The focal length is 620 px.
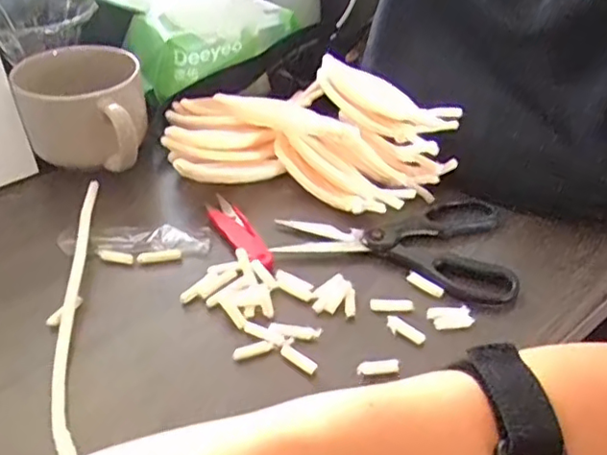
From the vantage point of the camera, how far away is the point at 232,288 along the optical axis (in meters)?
0.445

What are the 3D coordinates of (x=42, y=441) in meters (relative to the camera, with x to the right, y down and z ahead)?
(-0.148, 0.122, 0.353)

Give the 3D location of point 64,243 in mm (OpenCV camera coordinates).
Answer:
(-185, 12, 482)

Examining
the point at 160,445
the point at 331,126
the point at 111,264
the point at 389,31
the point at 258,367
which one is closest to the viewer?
the point at 160,445

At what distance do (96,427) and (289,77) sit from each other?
41.5cm

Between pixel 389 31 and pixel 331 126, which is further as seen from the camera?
pixel 389 31

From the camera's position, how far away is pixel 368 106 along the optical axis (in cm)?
56.8

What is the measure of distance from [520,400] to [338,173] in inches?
13.06

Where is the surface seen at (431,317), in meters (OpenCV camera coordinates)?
(0.089, 0.062, 0.430)

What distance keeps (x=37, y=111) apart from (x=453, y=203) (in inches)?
14.36

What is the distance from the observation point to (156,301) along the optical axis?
0.446 meters

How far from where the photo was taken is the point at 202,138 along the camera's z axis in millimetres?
554

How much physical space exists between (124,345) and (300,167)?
22.1 centimetres

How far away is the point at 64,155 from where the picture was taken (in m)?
0.559

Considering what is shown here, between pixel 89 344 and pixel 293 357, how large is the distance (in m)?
0.135

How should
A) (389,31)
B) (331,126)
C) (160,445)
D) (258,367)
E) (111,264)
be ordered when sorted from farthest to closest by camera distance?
(389,31) > (331,126) > (111,264) > (258,367) > (160,445)

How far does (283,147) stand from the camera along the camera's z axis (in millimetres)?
563

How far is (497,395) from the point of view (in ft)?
0.765

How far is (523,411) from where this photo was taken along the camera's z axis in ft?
0.746

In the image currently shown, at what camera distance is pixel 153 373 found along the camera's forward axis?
39.9 centimetres

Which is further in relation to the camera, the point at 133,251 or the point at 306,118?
the point at 306,118

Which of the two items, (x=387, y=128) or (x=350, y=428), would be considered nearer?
(x=350, y=428)

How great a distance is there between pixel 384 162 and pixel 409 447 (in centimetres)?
36.2
